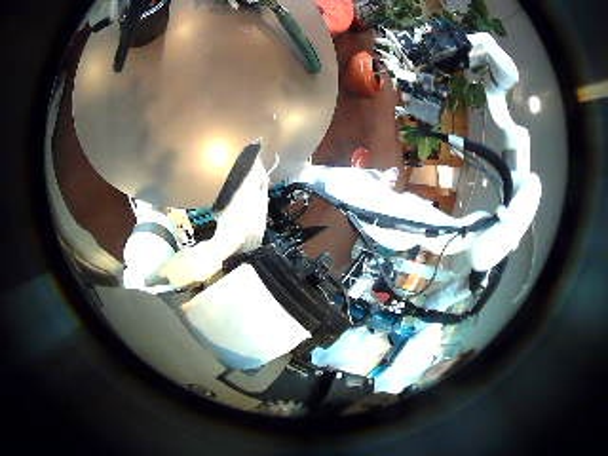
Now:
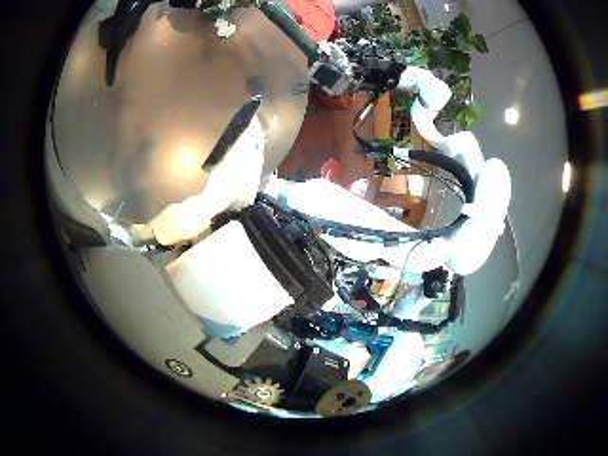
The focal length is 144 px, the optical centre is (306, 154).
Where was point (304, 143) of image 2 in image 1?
[336, 132]
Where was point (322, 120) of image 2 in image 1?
[350, 109]
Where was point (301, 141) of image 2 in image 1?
[330, 131]
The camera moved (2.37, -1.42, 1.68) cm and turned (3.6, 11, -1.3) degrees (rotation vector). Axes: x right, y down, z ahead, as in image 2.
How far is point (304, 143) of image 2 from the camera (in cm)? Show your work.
Match in image 1: (336, 132)
Lens distortion: small
Corrected for the turn = (336, 132) rotated by (-3.6, -11, 1.3) degrees = (308, 142)
Parallax in x = 308 - 304 = 4 px, too small to triangulate
Depth ≈ 186.4 cm
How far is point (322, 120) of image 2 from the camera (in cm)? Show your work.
Match in image 1: (350, 109)
Lens distortion: small
Corrected for the turn = (350, 109) rotated by (-3.6, -11, 1.3) degrees = (321, 121)
Parallax in x = 321 - 322 = -1 px, too small to triangulate
Depth ≈ 220.3 cm
